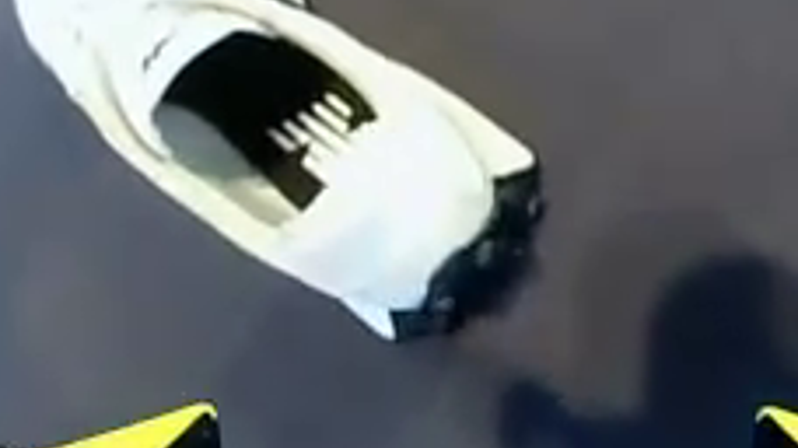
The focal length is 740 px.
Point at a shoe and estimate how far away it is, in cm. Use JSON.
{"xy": [344, 218], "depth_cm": 18.9}
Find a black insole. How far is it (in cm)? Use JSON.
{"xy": [250, 82], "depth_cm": 28.2}
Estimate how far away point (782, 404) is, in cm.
25.5
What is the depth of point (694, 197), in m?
0.28
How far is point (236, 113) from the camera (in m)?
0.28
